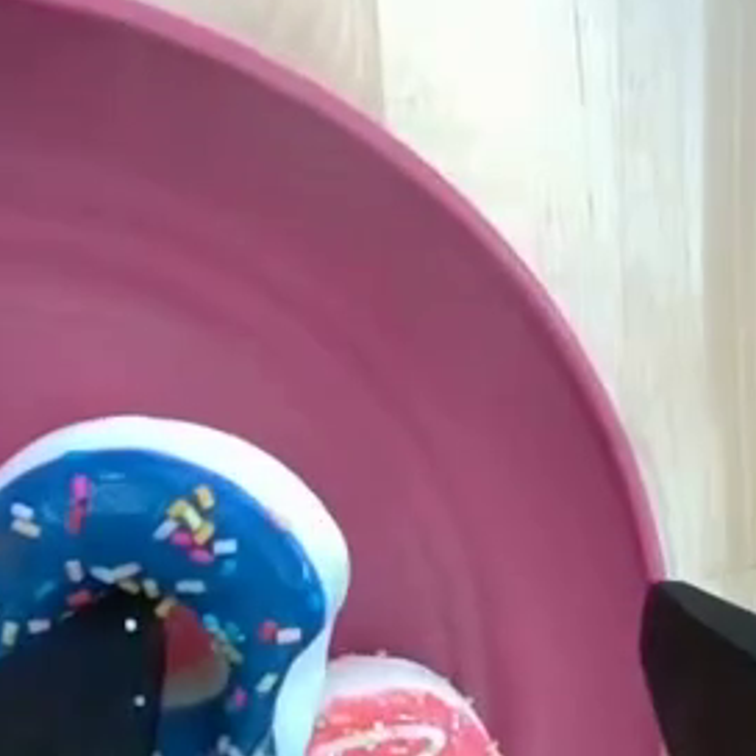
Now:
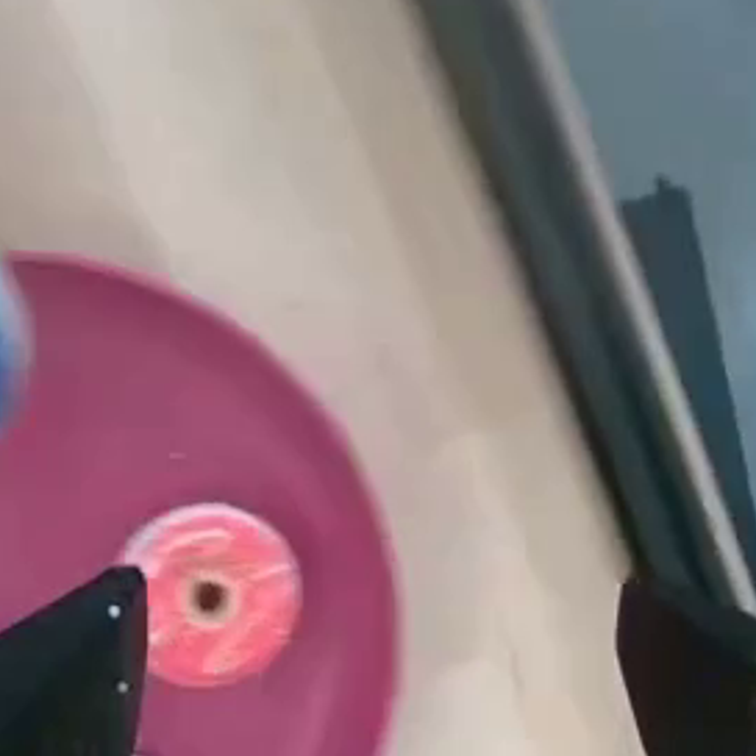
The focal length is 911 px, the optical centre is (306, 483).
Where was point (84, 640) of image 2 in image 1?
on the gripper
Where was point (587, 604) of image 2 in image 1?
out of view
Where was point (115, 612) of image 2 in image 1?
on the gripper
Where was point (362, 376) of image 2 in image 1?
hidden
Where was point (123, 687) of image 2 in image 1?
on the gripper
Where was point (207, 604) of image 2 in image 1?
out of view
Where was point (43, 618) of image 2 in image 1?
on the gripper
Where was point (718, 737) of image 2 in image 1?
on the gripper
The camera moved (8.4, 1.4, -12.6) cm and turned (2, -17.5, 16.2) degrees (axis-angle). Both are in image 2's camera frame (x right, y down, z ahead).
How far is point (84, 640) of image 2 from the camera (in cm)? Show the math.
In image 1: it moves with the camera, so can't triangulate
Depth by eye: about 8.9 cm
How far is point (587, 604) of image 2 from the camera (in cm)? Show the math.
In image 1: out of view, so can't triangulate
Depth by eye: about 28.6 cm
